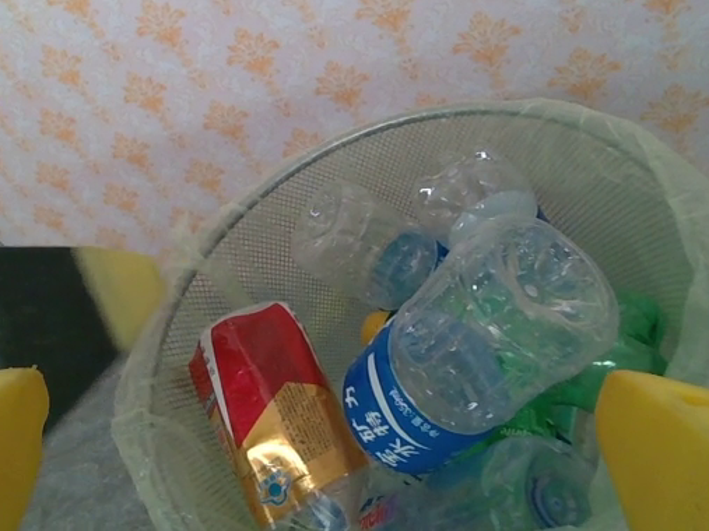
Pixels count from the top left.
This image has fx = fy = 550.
Query: What planar nudge makes the fingers point straight at the red-labelled bottle at (266, 397)?
(1) right: 1.0 in / up: 4.9 in
(2) right: 1.0 in / down: 4.9 in
(3) left: 1.0 in / up: 4.9 in
(4) left: 1.0 in / down: 4.9 in
Result: 4
Query: Does the TCP fall short of the red-labelled bottle at (266, 397) after 10 in along its heading?
(1) No
(2) Yes
Result: 1
